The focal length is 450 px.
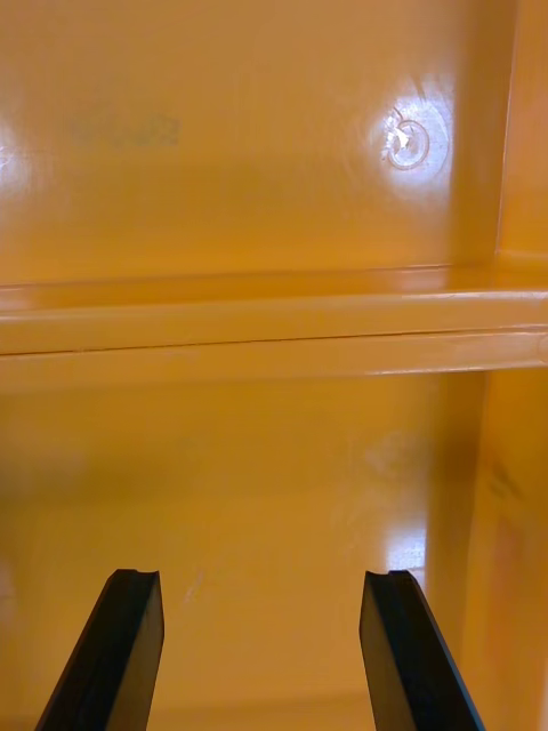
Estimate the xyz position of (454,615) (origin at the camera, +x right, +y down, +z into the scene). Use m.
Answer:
(0.118, 0.155, 0.276)

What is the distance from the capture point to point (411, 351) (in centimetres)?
16.4

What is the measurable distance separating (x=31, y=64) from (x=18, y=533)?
0.756ft

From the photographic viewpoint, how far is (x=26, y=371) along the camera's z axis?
159 millimetres

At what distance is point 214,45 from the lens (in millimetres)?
192

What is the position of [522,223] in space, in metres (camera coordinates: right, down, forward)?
(0.119, -0.065, 0.206)

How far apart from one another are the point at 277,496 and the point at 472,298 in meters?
0.146

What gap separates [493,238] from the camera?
221 millimetres

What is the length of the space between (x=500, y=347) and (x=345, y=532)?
14.3 centimetres

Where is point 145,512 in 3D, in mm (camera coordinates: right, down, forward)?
(-65, 80, 246)

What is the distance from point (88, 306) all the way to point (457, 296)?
13.1 centimetres

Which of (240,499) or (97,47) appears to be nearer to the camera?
(97,47)

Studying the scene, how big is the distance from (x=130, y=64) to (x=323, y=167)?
94mm

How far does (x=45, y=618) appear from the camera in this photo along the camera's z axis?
259mm

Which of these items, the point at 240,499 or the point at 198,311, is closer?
the point at 198,311

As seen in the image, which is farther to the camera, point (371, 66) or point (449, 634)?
point (449, 634)

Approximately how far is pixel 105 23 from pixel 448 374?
22.6 cm

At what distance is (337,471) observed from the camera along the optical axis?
24.7 centimetres

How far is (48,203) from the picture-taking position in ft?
0.669

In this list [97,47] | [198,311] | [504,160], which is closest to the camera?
[198,311]

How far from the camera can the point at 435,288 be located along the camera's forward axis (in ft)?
0.557

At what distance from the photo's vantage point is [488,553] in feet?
0.811

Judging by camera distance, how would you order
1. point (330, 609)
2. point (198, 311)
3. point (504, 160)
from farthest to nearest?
point (330, 609) → point (504, 160) → point (198, 311)
